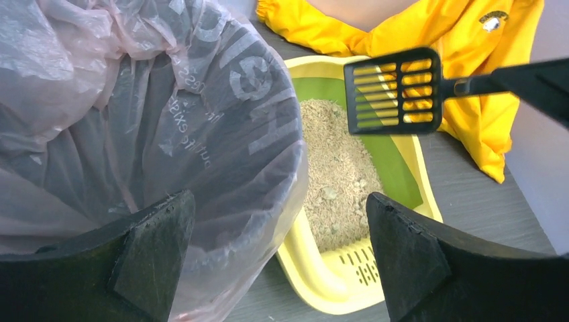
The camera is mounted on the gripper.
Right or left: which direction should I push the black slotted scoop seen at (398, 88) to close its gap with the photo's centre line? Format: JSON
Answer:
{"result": "left"}
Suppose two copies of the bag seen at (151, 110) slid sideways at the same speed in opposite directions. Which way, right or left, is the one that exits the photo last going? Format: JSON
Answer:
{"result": "right"}
